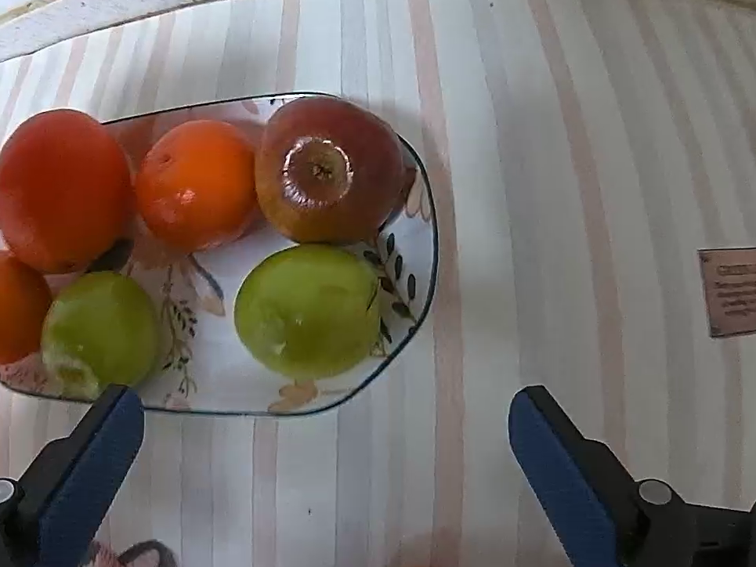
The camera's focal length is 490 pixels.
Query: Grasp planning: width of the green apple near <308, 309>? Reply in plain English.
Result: The green apple near <308, 309> is approximately 0.056 m in width.
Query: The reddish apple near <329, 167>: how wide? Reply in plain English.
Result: The reddish apple near <329, 167> is approximately 0.061 m in width.
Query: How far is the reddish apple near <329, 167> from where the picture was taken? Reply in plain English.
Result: In this image, the depth of the reddish apple near <329, 167> is roughly 0.181 m.
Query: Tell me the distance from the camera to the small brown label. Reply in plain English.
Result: Judging by eye, the small brown label is 0.195 m from the camera.
